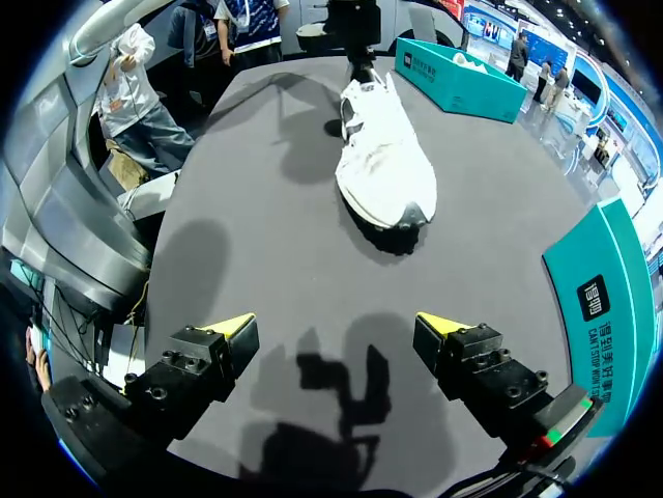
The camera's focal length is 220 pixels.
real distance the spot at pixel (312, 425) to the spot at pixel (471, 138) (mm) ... 571
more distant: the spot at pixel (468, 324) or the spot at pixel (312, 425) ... spot at pixel (468, 324)
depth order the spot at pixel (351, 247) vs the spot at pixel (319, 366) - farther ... spot at pixel (351, 247)
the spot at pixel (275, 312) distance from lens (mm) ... 222
